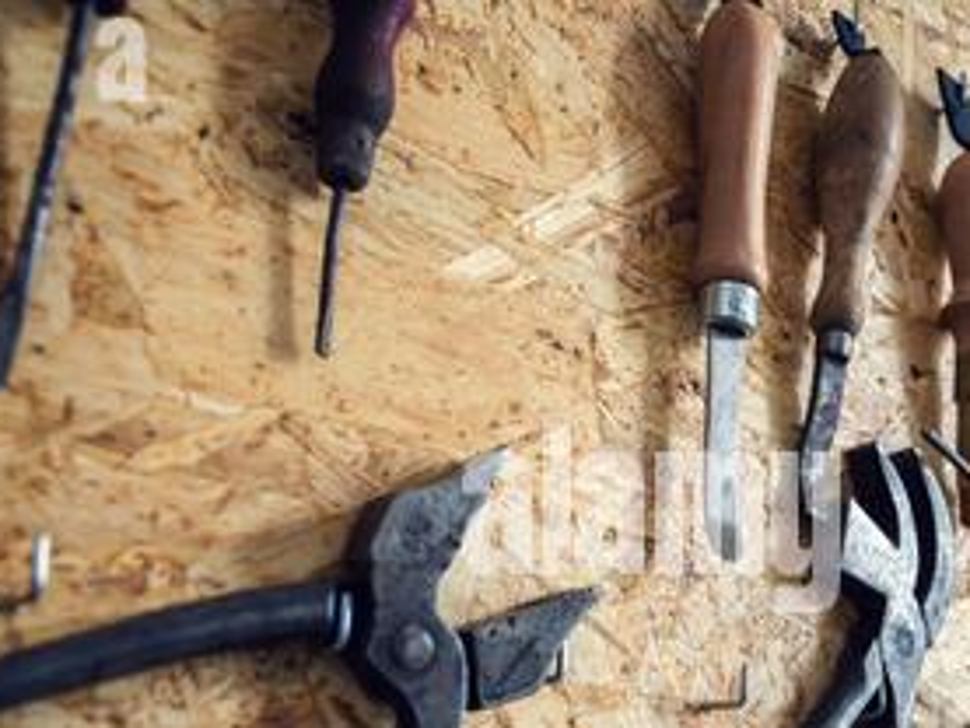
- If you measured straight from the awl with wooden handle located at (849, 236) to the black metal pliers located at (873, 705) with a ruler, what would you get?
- About 167 mm
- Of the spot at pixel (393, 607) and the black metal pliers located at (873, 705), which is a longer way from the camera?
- The black metal pliers located at (873, 705)
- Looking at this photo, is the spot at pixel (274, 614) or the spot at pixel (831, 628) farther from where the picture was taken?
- The spot at pixel (831, 628)
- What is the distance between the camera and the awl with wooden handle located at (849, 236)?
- About 674 mm
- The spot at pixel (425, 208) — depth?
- About 605 mm
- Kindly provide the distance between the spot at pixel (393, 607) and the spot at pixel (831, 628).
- About 180 mm
